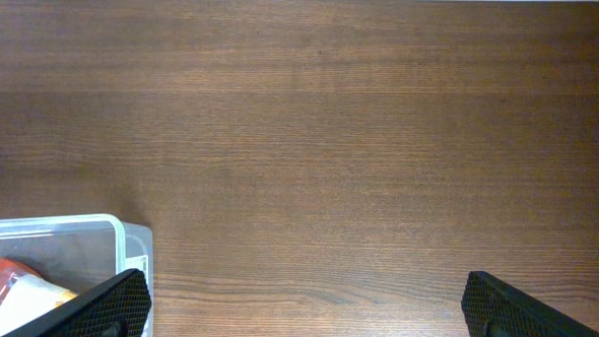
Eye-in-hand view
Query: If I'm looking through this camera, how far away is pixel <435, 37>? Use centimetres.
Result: 47.7 centimetres
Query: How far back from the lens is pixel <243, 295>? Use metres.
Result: 0.405 metres
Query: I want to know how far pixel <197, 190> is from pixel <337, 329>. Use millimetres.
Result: 246 millimetres
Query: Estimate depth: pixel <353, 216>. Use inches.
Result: 16.7 inches
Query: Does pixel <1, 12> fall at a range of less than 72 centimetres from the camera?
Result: yes
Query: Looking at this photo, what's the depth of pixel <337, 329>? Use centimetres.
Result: 39.9 centimetres
